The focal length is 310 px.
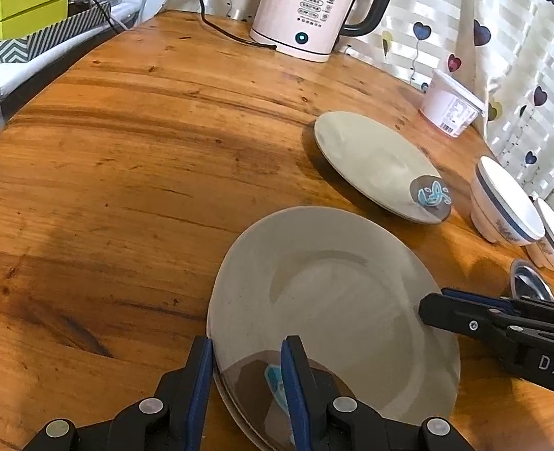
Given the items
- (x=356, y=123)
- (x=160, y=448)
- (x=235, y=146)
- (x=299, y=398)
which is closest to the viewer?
(x=160, y=448)

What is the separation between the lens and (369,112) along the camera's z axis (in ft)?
1.288

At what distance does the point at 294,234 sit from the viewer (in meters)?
0.174

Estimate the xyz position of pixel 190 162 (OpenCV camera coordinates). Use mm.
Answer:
(-61, -46, 215)

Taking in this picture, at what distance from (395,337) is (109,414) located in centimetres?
15.1

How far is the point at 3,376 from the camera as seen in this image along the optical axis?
0.293ft

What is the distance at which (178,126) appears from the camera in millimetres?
239

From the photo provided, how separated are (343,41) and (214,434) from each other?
70.2 centimetres

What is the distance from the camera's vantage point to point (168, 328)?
0.137 m

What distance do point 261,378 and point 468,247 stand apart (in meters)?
0.260

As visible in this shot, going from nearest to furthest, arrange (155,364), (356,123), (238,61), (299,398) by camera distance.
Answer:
(299,398) < (155,364) < (356,123) < (238,61)

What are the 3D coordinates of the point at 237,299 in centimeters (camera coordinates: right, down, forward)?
(-1.7, 3.2, 13.4)

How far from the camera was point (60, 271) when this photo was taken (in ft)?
0.438

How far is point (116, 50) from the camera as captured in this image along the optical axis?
315mm

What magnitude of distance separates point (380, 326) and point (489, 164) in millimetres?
265

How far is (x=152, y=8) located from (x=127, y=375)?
739 mm

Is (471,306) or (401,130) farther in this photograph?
(401,130)

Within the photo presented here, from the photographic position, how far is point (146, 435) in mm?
58

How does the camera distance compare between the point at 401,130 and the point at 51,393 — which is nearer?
the point at 51,393

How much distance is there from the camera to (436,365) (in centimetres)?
14.8

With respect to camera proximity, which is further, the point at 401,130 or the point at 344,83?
the point at 344,83

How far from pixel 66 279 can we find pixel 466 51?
0.861 m

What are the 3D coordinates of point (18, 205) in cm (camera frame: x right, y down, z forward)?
(-16.0, -1.9, 14.7)
